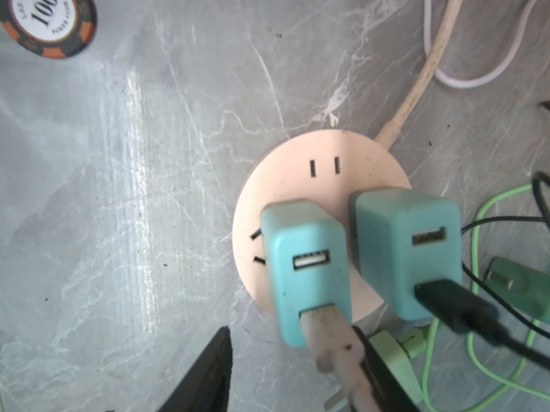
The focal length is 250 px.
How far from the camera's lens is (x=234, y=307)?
158 millimetres

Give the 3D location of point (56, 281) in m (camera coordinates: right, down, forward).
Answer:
(-0.120, 0.039, 0.143)

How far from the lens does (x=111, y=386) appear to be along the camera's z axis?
157mm

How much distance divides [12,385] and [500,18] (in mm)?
359

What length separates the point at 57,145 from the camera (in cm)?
13.3

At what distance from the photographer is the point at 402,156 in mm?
154

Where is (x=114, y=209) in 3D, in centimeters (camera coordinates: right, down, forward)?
(-8.8, 0.2, 14.1)

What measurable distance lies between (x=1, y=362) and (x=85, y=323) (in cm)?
4.7

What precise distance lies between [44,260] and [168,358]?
0.281 feet

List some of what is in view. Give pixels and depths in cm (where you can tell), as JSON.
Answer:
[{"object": "pale cable", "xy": [326, 339]}, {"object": "open table", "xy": [117, 214], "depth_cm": 14.1}, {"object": "round pink power strip", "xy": [288, 165], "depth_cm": 11.5}, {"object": "black cable", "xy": [455, 309]}]

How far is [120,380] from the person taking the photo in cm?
15.7

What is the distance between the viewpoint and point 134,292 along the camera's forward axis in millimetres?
149

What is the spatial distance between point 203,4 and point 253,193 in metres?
0.098

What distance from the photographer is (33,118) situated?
0.426ft

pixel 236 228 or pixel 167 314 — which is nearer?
pixel 236 228

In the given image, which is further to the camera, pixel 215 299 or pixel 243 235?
pixel 215 299

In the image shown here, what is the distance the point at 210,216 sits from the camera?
0.147 meters

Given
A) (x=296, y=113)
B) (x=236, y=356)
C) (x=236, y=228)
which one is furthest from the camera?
(x=236, y=356)
